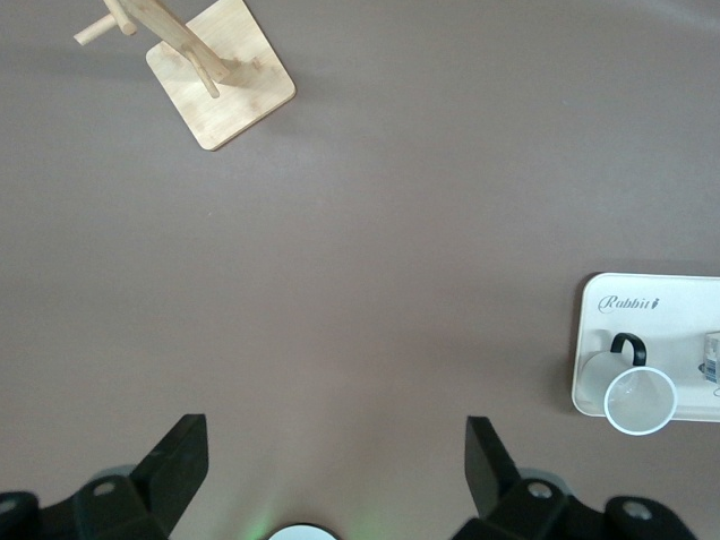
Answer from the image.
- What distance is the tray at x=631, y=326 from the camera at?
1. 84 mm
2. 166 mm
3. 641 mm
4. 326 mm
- 3
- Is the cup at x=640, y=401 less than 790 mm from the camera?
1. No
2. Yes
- 2
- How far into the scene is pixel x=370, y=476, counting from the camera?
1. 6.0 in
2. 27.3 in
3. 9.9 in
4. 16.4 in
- 2
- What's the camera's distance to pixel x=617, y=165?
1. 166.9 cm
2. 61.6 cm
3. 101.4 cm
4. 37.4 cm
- 2
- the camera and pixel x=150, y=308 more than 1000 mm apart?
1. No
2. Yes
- 1
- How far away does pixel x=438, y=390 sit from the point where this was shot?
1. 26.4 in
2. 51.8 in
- 1
